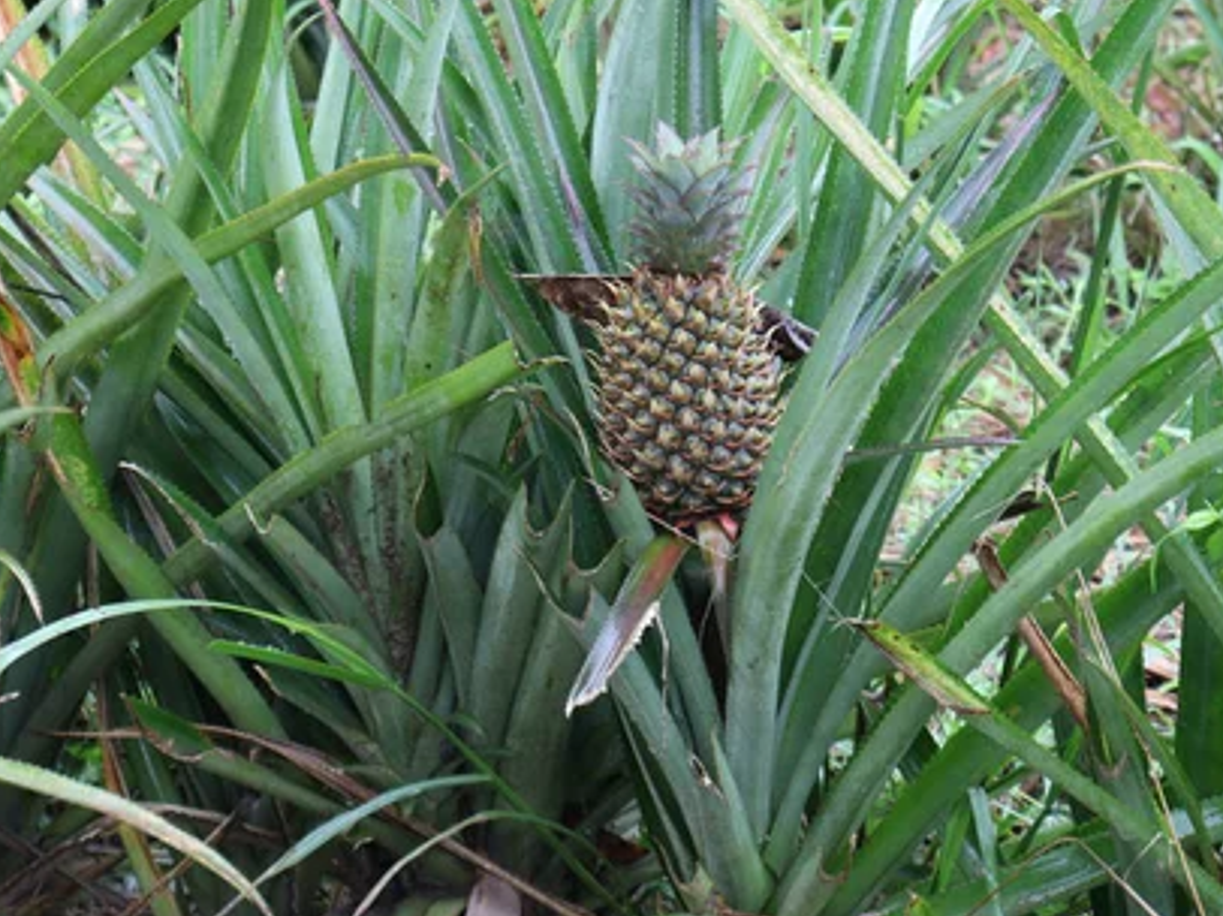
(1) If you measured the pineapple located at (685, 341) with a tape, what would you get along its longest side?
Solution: roughly 0.8 ft
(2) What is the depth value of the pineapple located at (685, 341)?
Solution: roughly 6.1 ft
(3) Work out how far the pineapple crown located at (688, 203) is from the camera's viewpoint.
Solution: roughly 6.0 ft
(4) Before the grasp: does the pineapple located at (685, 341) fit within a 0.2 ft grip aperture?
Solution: no
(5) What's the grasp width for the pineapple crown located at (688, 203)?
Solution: roughly 0.2 ft
